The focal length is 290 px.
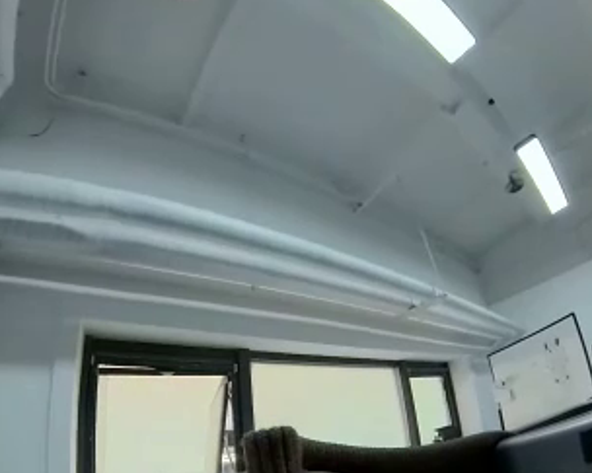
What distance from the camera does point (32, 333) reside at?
3.110 feet

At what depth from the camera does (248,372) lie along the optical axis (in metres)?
1.668

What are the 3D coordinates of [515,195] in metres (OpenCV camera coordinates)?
(2.580, -0.633, 3.241)

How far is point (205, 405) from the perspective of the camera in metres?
1.598

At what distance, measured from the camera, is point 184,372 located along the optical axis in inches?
58.18

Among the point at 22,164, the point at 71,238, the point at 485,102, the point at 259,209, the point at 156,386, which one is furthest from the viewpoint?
the point at 485,102

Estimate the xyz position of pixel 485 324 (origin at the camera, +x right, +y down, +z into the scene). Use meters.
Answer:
(2.062, 0.817, 2.799)

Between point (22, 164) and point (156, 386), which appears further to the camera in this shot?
point (156, 386)

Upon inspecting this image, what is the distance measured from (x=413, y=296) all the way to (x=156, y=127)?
2028mm

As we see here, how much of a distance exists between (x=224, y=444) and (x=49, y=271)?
4.897 feet

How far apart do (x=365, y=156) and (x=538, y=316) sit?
2.993 metres

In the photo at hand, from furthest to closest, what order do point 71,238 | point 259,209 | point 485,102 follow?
point 485,102 > point 259,209 > point 71,238

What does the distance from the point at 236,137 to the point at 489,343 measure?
377.8cm

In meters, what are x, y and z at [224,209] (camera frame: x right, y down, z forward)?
(-0.439, -0.180, 1.867)

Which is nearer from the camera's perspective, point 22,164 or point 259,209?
point 22,164

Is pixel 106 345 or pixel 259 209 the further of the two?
pixel 259 209

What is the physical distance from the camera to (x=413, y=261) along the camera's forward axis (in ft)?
9.997

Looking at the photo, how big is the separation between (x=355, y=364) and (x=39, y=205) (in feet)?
7.752

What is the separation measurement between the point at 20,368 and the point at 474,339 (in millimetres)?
4135

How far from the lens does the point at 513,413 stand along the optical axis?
2154mm

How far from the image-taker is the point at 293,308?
1847 millimetres

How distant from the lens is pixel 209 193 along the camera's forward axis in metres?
1.876

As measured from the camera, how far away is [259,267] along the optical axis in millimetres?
1431
